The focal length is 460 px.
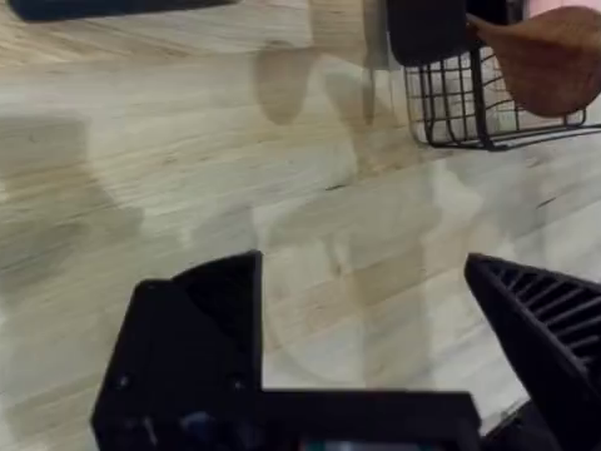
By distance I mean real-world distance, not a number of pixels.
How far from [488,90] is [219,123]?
0.403 m

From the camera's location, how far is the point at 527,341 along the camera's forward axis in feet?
0.519

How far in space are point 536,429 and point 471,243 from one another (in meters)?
0.266

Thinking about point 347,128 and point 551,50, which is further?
point 347,128

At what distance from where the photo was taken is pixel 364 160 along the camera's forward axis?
19.62 inches

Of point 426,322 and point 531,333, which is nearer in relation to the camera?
point 531,333

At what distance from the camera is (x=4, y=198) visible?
0.985ft

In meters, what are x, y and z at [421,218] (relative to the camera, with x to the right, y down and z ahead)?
(0.141, -0.008, 0.553)

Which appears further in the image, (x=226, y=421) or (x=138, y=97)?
(x=138, y=97)

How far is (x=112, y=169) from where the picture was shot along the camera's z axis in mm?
343

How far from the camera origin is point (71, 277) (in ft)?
1.072

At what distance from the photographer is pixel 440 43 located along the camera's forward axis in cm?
42.8

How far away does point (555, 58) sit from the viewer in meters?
0.306

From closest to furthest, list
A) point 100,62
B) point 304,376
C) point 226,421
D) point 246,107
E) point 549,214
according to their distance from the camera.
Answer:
point 226,421 → point 100,62 → point 246,107 → point 304,376 → point 549,214

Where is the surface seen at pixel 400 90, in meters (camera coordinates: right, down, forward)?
(0.111, -0.152, 0.527)

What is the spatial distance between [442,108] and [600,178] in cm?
41.6

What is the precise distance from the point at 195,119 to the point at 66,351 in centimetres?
21.1

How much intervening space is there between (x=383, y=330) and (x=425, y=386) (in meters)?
0.107

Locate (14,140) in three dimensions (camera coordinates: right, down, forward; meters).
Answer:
(-0.200, -0.059, 0.304)

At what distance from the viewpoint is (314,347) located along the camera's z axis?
1.519 ft

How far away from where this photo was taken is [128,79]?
0.349m

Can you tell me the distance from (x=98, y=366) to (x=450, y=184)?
0.447 metres

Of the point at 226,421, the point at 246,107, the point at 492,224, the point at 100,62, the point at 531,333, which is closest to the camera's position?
the point at 226,421
